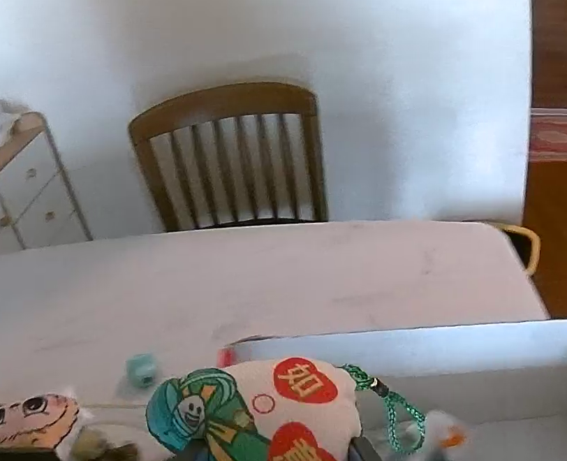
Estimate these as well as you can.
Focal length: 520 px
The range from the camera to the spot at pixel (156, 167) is 49.3 inches.
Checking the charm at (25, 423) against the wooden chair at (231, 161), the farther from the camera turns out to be the wooden chair.
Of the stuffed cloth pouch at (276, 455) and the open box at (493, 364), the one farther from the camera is the open box.
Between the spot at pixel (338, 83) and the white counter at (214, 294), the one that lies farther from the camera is the spot at pixel (338, 83).
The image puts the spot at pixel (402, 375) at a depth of 14.5 inches.
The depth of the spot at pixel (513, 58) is 46.1 inches.
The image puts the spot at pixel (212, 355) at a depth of 20.1 inches.
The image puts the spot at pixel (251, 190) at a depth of 52.1 inches.
